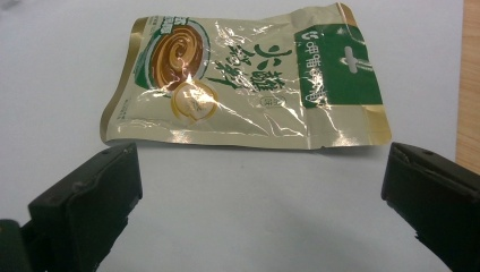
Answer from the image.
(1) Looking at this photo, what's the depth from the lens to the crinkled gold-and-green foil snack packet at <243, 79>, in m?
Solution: About 0.172 m.
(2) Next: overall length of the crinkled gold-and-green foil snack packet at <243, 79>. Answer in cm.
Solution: It measures roughly 17.5 cm.
